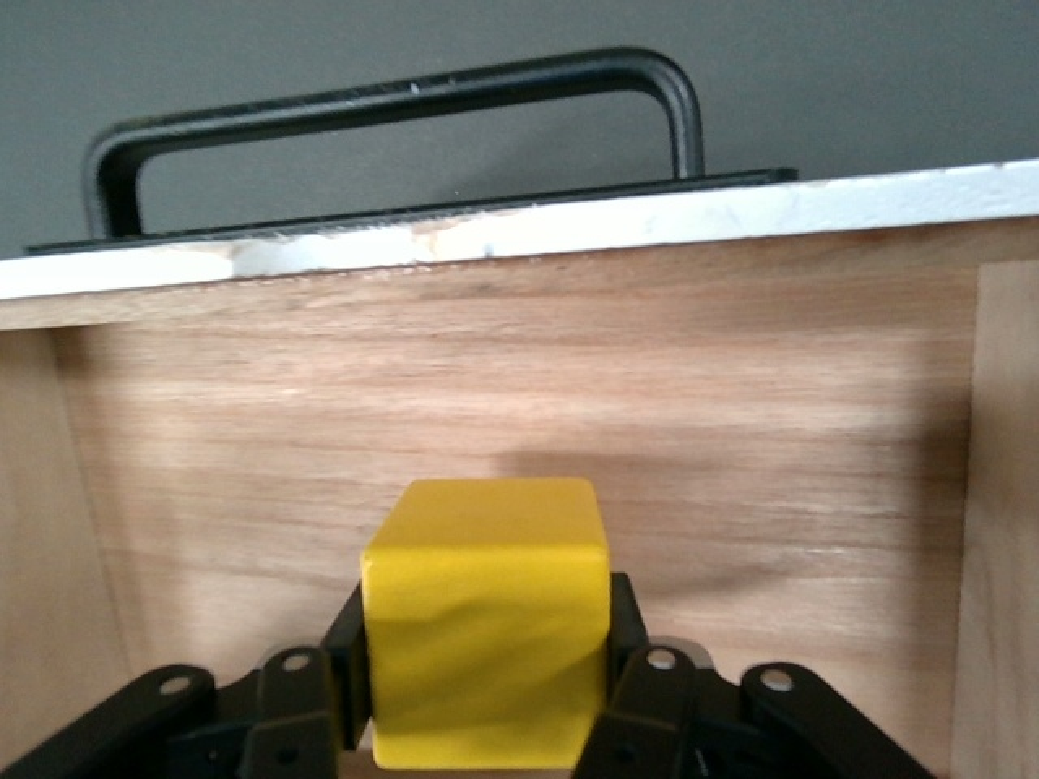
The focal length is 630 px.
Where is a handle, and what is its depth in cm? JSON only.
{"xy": [390, 106], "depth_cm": 15.1}
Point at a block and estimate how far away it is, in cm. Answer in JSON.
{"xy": [486, 633], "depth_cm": 12.3}
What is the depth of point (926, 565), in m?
0.187
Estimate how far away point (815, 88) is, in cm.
25.6
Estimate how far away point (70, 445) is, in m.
0.231
